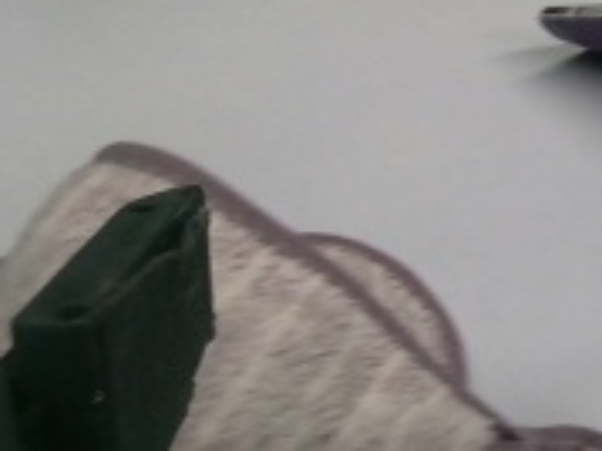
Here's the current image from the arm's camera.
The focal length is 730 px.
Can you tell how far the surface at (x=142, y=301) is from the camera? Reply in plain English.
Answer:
The surface at (x=142, y=301) appears at a camera distance of 7.8 centimetres.
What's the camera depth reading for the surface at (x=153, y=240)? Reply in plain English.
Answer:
In this image, the depth of the surface at (x=153, y=240) is roughly 8.4 centimetres.
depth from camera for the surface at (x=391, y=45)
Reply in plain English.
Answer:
The surface at (x=391, y=45) sits 31.0 centimetres from the camera.
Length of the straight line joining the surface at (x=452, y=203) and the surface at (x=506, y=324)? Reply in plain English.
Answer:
The distance of the surface at (x=452, y=203) from the surface at (x=506, y=324) is about 5.1 centimetres.
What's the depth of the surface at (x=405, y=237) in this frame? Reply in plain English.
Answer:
The distance from the camera to the surface at (x=405, y=237) is 23.2 centimetres.
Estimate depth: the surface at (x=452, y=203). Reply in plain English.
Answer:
Measured from the camera, the surface at (x=452, y=203) is 24.2 centimetres away.
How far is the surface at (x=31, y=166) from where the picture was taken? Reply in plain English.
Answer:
Seen from the camera, the surface at (x=31, y=166) lies at a depth of 26.2 centimetres.
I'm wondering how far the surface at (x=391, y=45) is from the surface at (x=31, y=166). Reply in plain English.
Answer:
The surface at (x=31, y=166) and the surface at (x=391, y=45) are 15.2 centimetres apart.
